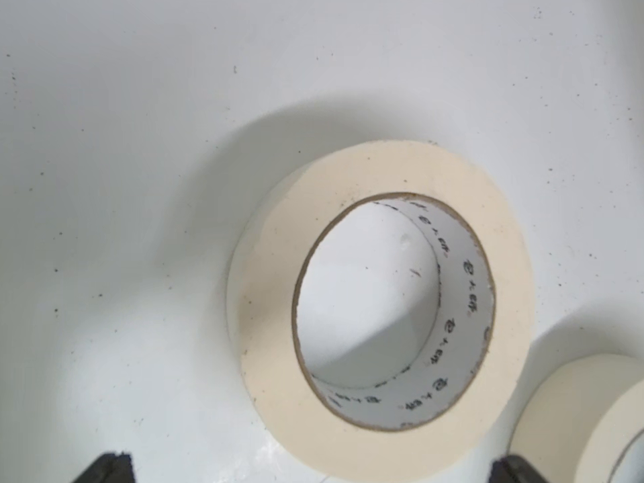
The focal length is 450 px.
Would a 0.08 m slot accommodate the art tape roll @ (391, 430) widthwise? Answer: no
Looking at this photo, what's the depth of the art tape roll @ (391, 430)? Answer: 15.6 cm
